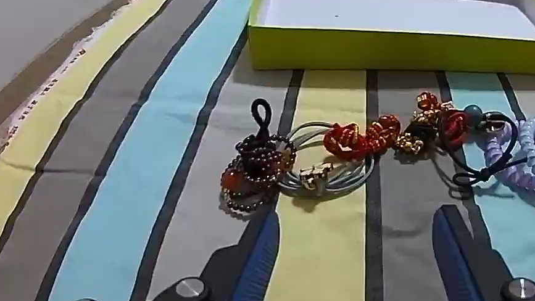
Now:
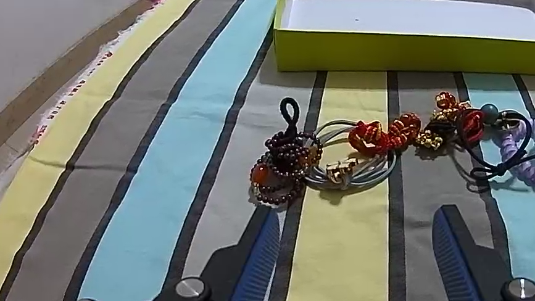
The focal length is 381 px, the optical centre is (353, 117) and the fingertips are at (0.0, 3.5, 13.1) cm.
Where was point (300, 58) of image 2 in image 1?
[276, 56]
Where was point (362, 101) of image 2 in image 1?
[340, 101]
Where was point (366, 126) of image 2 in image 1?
[342, 128]
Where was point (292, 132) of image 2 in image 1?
[264, 135]
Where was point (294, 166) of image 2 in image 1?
[265, 172]
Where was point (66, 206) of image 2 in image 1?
[35, 212]
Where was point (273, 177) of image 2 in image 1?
[243, 183]
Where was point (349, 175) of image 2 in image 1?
[324, 181]
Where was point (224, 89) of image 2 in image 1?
[196, 89]
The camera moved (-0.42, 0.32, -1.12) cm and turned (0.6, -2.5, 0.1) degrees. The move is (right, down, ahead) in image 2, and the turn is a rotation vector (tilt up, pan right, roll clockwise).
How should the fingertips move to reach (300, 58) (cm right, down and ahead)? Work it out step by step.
Same point in image 1: (276, 56)
Lens distortion: small
With the camera's turn undone = (276, 56) rotated by (-0.6, 2.5, -0.1) degrees = (293, 61)
Parallax in x = 293 - 300 = -7 px, too small to triangulate
Depth by eye ≈ 27.0 cm
Right of the camera = (x - centre x) · depth / focal length = (300 - 353) · 27.0 / 381 = -3.8 cm
Down from the camera = (y - centre y) · depth / focal length = (58 - 117) · 27.0 / 381 = -4.2 cm
Offset = (right, down, depth) - fingertips = (-3.8, -4.2, 27.0) - (0.0, 3.5, 13.1) = (-3.8, -7.7, 13.9) cm
If I closed now, would that point be between the fingertips? no
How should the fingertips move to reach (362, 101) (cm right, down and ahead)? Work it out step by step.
Same point in image 1: (340, 101)
Lens distortion: small
With the camera's turn undone = (340, 101) rotated by (-0.6, 2.5, -0.1) degrees = (357, 105)
Parallax in x = 357 - 362 = -5 px, too small to triangulate
Depth by eye ≈ 25.5 cm
Right of the camera = (x - centre x) · depth / focal length = (362 - 353) · 25.5 / 381 = 0.6 cm
Down from the camera = (y - centre y) · depth / focal length = (101 - 117) · 25.5 / 381 = -1.1 cm
Offset = (right, down, depth) - fingertips = (0.6, -1.1, 25.5) - (0.0, 3.5, 13.1) = (0.6, -4.6, 12.4) cm
If I closed now, would that point be between the fingertips? no
